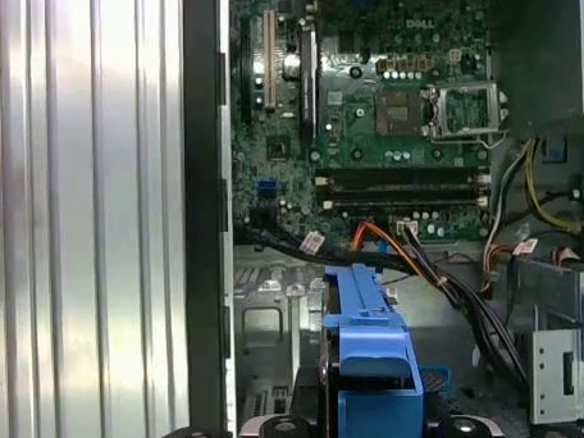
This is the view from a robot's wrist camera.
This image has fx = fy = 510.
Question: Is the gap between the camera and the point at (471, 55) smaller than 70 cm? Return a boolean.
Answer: True

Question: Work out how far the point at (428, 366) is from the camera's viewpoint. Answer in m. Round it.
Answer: Estimated at 0.48 m.

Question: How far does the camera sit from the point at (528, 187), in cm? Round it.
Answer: 44 cm or so.

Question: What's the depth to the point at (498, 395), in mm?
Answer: Maybe 466 mm.

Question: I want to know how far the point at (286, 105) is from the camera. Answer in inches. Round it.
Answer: I'd estimate 18 in.

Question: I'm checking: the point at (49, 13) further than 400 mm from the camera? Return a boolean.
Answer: True

